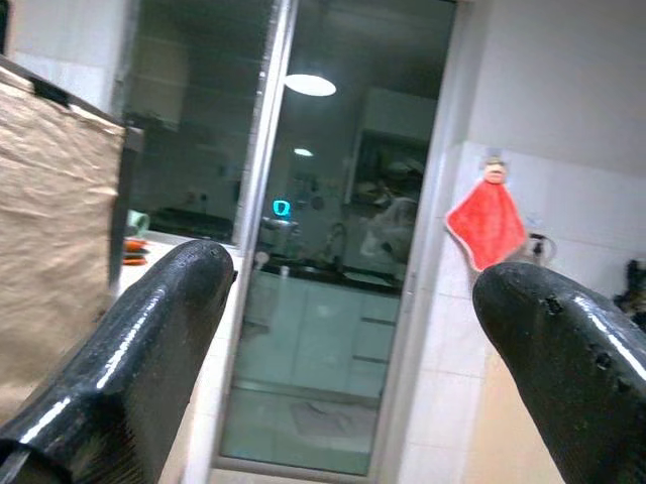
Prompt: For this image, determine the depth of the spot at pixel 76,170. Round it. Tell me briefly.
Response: About 21 in from the camera.

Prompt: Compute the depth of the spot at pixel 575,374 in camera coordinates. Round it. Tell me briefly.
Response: 3 in or so.

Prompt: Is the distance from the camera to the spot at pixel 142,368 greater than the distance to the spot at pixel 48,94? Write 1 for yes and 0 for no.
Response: 0

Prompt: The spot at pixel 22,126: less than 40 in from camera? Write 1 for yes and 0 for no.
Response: 1

